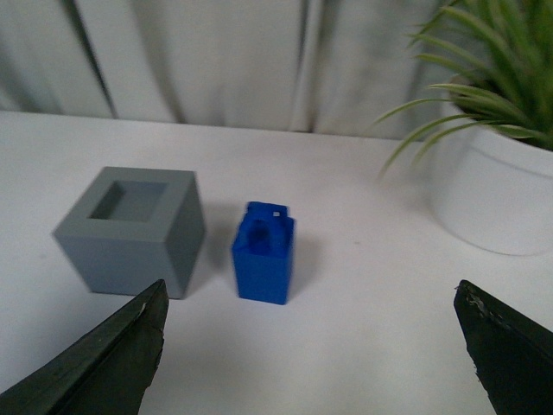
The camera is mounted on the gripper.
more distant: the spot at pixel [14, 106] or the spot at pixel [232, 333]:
the spot at pixel [14, 106]
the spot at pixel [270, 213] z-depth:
26.9 cm
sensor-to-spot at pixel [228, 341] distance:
28.7 cm
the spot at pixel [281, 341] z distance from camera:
28.8 cm
